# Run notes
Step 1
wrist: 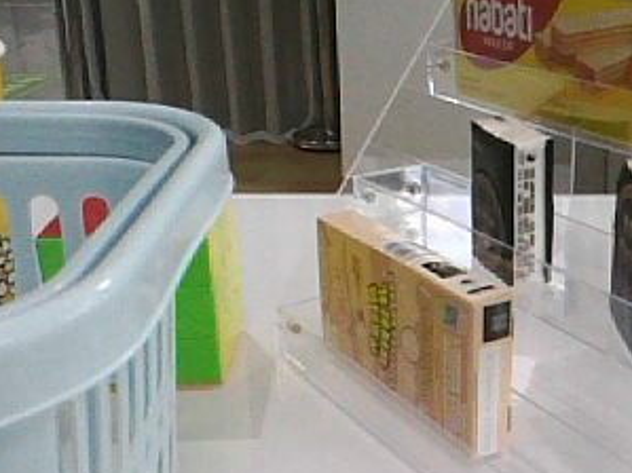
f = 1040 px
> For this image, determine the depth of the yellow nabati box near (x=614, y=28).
About 47.4 cm
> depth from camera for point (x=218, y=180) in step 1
About 32.9 cm
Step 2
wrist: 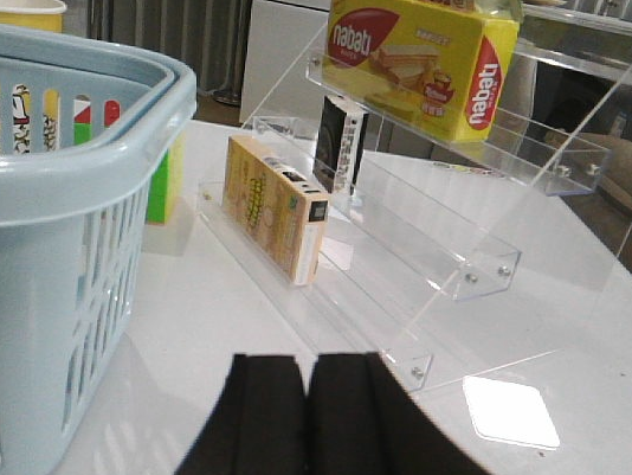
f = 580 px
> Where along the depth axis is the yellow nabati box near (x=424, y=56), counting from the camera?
About 46.8 cm
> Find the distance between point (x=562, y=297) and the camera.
About 57.8 cm
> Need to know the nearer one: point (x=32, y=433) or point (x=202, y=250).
Point (x=32, y=433)
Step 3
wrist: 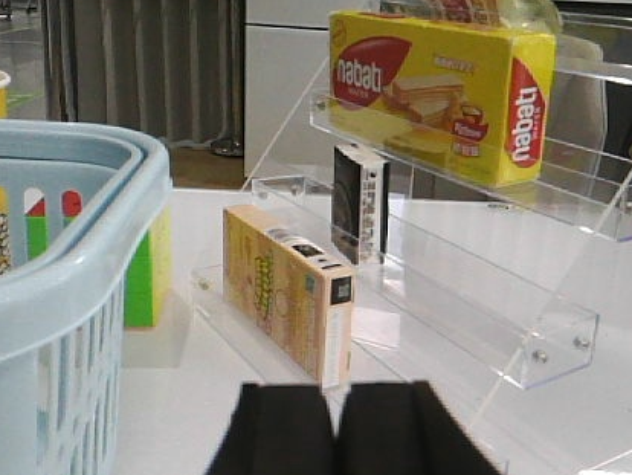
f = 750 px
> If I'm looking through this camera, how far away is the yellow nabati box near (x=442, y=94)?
About 49.3 cm
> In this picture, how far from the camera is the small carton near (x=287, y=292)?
About 52.3 cm
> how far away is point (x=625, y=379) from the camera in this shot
About 54.2 cm
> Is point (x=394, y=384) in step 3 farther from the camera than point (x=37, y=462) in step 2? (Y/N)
N
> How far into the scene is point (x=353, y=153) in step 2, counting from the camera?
About 49.9 cm
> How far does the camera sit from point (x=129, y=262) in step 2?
About 35.0 cm
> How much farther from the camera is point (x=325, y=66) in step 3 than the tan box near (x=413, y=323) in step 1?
9.5 cm
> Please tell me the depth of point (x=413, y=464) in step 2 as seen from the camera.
About 7.7 cm
